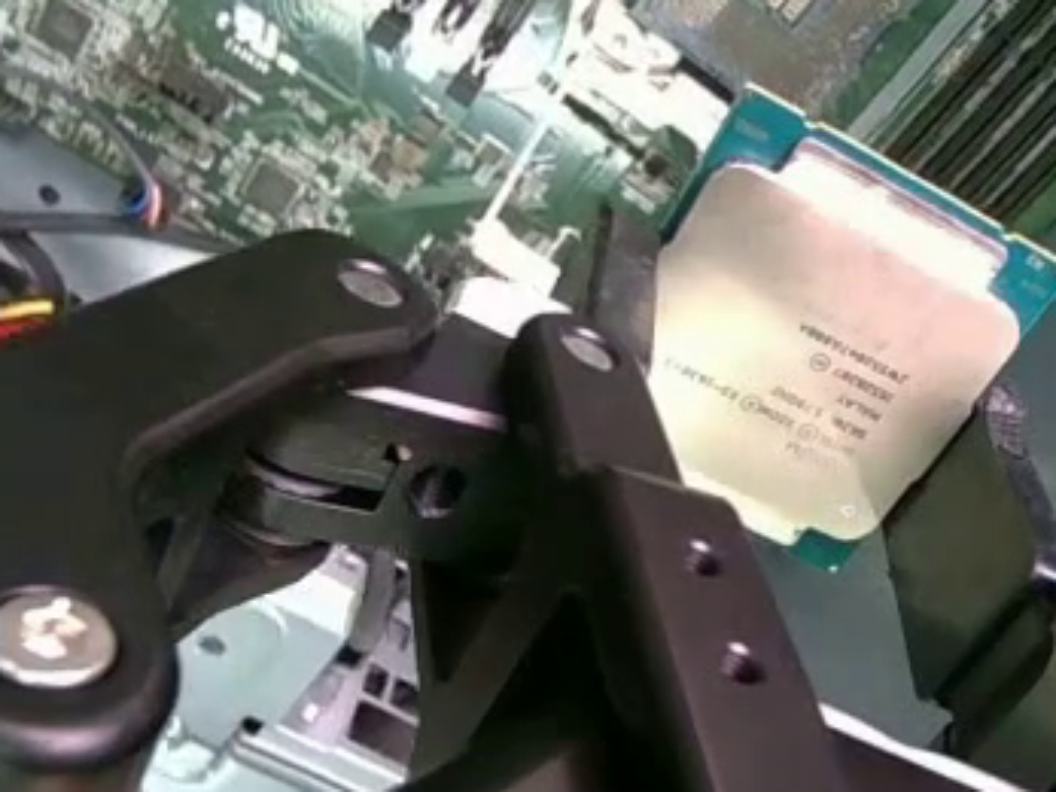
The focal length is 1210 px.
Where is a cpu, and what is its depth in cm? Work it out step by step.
Position in the image: (841, 364)
Edges: (658, 250), (958, 425)
Size in pixels = √((958 - 658)² + (425 - 250)²) = 347 px
Real size ≈ 4.3 cm
Depth = focal length · real size / size in pixels = 1210 · 4.3 / 347 = 15.0 cm
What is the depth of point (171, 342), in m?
0.085
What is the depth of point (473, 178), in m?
0.303
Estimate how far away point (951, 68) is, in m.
0.283
